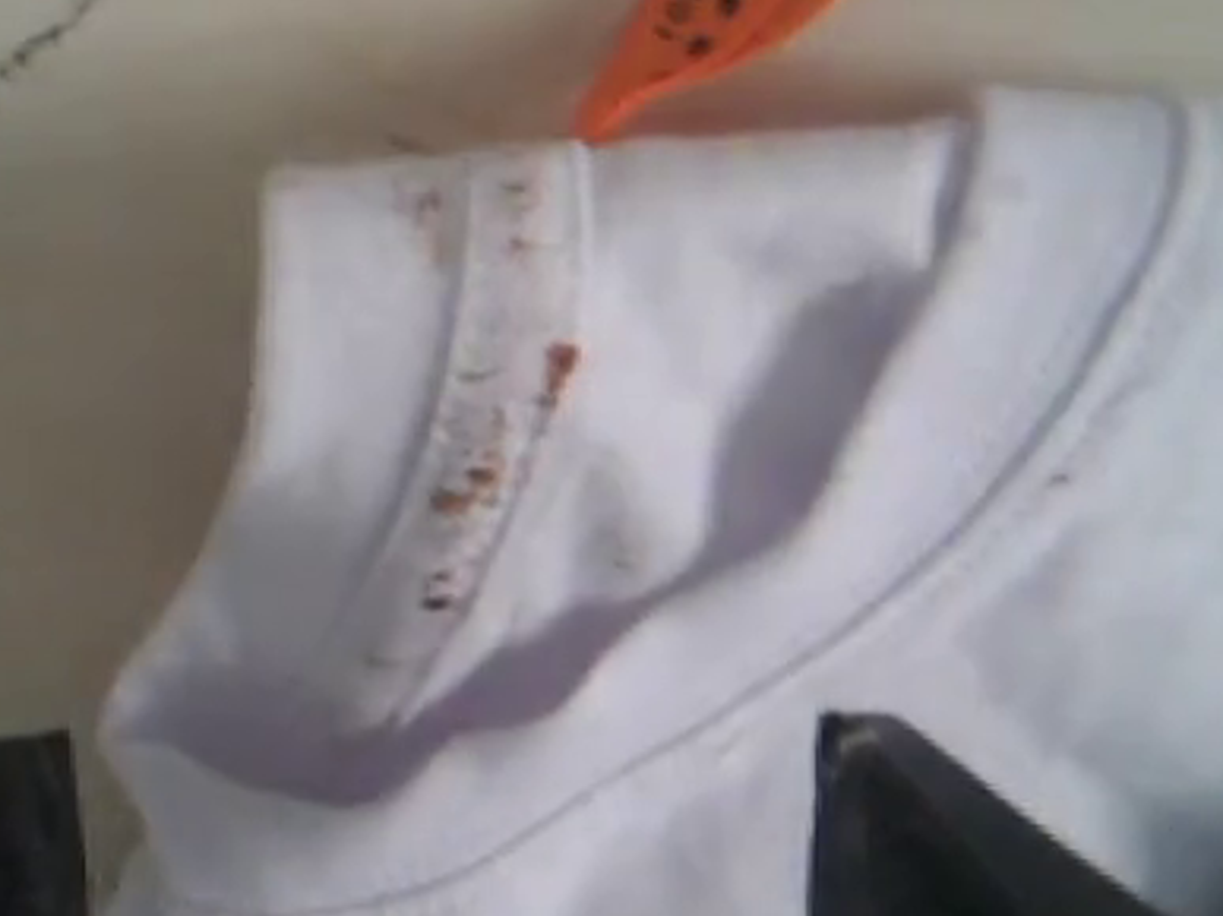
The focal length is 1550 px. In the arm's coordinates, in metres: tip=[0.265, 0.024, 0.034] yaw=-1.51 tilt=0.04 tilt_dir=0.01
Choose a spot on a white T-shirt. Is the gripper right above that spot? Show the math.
White T-shirt: pixel (1009, 431)
Spot straight below the gripper: (439, 596)
Error right in the picture ~ 0.060 m
Error up in the picture ~ 0.015 m
Picture right, in the arm's axes = (cos(yaw), sin(yaw)) = (cos(-1.51), sin(-1.51)) = (0.061, -0.998)
Picture up, in the arm's axes = (-sin(yaw), cos(yaw)) = (0.998, 0.061)
Move = error right * picture right + error up * picture up = 0.060 * (0.061, -0.998) + 0.015 * (0.998, 0.061) = (0.019, -0.059) m
Target = tip + move = (0.265, 0.024) + (0.019, -0.059) = (0.284, -0.035) m
Distance to move = sqrt(0.019**2 + (-0.059)**2) = 0.062 m
Lined up (within 0.02 m)? 0.062 >= 0.02, so no
